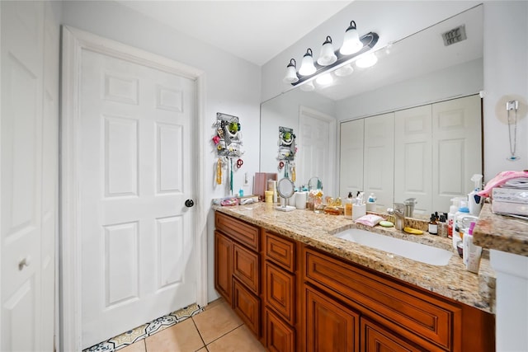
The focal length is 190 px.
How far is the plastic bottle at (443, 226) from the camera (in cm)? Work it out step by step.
Endpoints: (443, 212), (443, 237)
Physical size ≈ 12.4 cm
Size in the image = 237 - 212 = 25 px
Distance from the camera = focal length * physical size / size in the image = 190 * 12.4 / 25 = 94.2 cm
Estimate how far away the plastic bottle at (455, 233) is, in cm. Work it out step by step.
Endpoints: (466, 200), (452, 247)
Physical size ≈ 21.0 cm
Size in the image = sqrt((466 - 452)^2 + (247 - 200)^2) = 49 px
Distance from the camera = focal length * physical size / size in the image = 190 * 21.0 / 49 = 81.4 cm
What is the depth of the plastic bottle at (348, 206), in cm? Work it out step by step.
Endpoints: (349, 191), (347, 217)
Physical size ≈ 17.8 cm
Size in the image = sqrt((349 - 347)^2 + (217 - 191)^2) = 26 px
Distance from the camera = focal length * physical size / size in the image = 190 * 17.8 / 26 = 130.1 cm
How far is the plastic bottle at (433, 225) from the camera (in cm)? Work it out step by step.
Endpoints: (433, 213), (432, 234)
Physical size ≈ 11.0 cm
Size in the image = sqrt((433 - 432)^2 + (234 - 213)^2) = 21 px
Distance from the camera = focal length * physical size / size in the image = 190 * 11.0 / 21 = 99.5 cm
